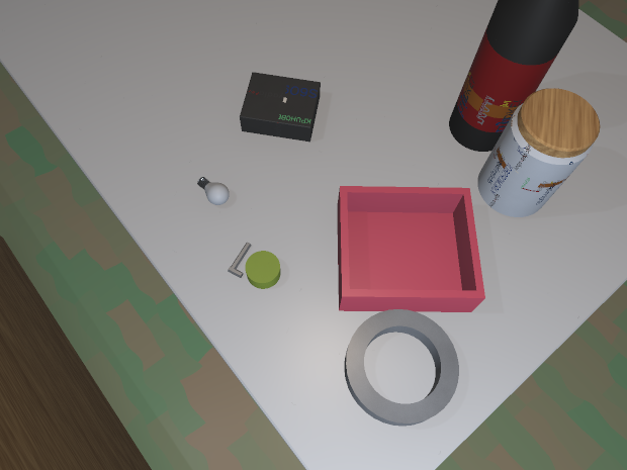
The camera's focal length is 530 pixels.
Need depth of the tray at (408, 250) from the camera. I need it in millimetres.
593
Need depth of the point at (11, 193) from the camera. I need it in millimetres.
1540
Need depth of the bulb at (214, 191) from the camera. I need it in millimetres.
594
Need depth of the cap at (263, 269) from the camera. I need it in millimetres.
563
